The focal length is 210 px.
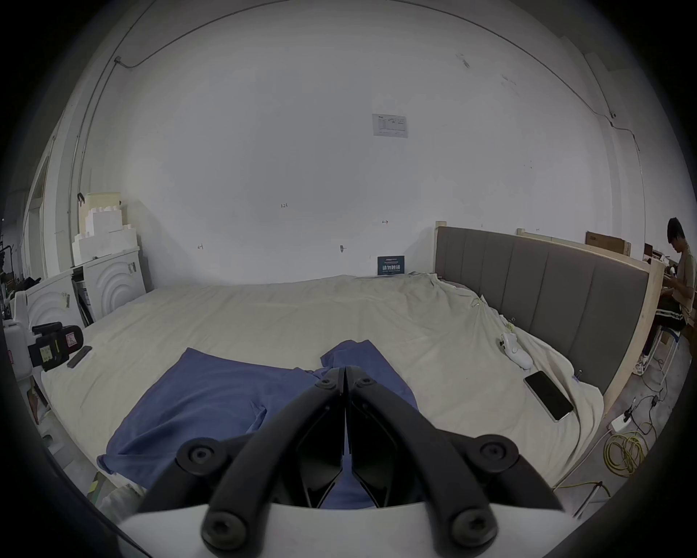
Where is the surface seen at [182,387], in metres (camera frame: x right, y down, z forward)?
(-0.412, 0.267, 0.352)

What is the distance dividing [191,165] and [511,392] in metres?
1.93

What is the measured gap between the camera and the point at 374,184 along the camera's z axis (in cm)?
115.8

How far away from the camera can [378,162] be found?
1120 millimetres

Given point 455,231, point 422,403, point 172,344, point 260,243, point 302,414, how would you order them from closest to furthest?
1. point 302,414
2. point 422,403
3. point 172,344
4. point 455,231
5. point 260,243

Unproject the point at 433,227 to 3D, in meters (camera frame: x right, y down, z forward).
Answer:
(0.551, -0.340, 1.250)

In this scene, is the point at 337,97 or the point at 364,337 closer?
the point at 364,337

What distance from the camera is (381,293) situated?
3.050ft

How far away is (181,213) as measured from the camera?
1.10 m

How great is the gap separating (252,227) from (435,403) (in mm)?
1281

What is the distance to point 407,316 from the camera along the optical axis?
69.3 cm

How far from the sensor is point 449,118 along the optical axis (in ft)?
3.37

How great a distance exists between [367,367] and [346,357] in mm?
65

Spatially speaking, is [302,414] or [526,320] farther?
[526,320]

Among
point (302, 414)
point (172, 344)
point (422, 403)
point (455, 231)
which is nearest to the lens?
point (302, 414)

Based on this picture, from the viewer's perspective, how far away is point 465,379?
0.39m

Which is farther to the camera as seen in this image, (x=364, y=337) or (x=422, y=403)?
(x=364, y=337)

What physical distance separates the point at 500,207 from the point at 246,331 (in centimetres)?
176.8

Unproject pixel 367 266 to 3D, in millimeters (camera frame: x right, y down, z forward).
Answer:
(118, -86, 1293)

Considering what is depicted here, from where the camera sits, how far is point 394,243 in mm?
1265

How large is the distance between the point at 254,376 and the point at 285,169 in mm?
1132

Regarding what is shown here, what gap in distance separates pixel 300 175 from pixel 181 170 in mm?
925

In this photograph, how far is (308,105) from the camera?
979 mm
